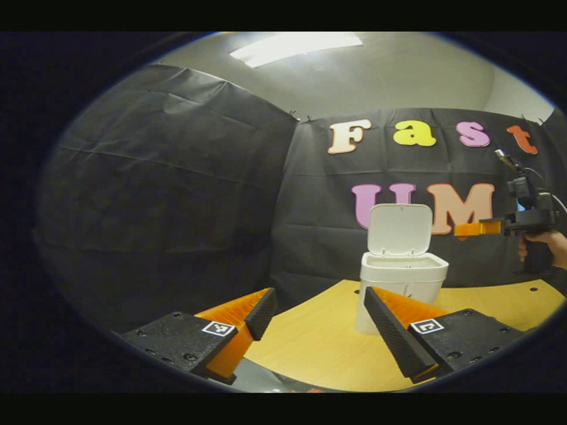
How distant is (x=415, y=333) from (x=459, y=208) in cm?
87.8

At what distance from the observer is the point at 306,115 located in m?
1.400

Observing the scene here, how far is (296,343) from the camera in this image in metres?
0.385

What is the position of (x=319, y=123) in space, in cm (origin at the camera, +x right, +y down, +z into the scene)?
(22.3, -69.8, 113.2)

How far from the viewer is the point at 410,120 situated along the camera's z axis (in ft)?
2.412

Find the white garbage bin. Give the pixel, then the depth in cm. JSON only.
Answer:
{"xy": [385, 275], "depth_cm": 33.5}

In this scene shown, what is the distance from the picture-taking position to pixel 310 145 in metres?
1.124

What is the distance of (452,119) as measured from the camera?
1.836 ft

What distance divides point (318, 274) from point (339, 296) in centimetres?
27.3

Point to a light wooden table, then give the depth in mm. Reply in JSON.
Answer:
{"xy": [319, 348], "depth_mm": 351}

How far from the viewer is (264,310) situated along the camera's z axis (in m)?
0.117

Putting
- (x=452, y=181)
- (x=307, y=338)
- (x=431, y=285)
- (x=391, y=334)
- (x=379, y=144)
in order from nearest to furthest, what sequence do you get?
1. (x=391, y=334)
2. (x=431, y=285)
3. (x=307, y=338)
4. (x=452, y=181)
5. (x=379, y=144)

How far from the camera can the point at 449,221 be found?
23.14 inches

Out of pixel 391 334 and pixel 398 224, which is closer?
pixel 391 334

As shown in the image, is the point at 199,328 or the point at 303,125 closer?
the point at 199,328

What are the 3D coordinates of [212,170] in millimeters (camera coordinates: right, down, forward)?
(-343, -220, 825)

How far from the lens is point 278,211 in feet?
3.748

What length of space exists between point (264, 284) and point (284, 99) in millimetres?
1693

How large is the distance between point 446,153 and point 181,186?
4.063 feet
